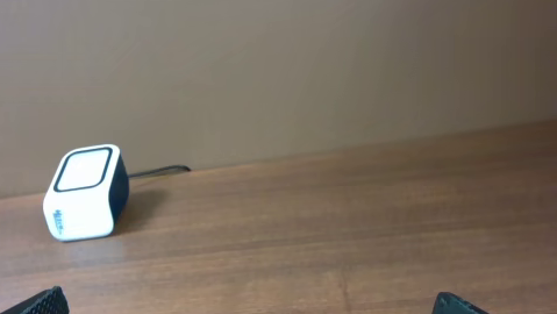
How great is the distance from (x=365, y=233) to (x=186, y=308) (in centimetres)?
20.5

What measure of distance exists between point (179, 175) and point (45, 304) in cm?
55.2

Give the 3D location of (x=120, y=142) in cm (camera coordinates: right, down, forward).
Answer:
(-26.2, -2.4, 60.7)

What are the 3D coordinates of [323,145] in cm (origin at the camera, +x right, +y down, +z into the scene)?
(7.3, -1.8, 63.1)

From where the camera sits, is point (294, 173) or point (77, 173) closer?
point (77, 173)

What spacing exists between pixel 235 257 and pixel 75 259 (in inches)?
7.96

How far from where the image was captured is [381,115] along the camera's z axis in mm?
616

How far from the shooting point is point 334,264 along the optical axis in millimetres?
377

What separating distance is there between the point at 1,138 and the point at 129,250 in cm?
35.1

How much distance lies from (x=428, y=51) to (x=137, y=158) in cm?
48.6

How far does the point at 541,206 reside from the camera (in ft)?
1.413

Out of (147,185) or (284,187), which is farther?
(147,185)

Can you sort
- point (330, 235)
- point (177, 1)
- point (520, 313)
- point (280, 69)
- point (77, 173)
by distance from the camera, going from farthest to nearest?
point (280, 69)
point (177, 1)
point (77, 173)
point (330, 235)
point (520, 313)

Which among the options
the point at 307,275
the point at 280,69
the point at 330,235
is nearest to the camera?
the point at 307,275

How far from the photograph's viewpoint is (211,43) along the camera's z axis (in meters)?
0.551

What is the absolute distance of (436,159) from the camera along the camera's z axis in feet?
1.836

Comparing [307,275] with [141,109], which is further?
[141,109]

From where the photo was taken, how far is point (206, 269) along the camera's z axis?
390 mm

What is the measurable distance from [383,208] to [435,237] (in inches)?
2.94

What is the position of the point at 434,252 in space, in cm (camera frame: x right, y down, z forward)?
(15.1, 9.4, 37.7)

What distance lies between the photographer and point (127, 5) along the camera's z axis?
1.710ft

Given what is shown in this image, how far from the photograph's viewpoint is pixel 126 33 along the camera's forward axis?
537 mm

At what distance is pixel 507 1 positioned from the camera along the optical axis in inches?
21.95
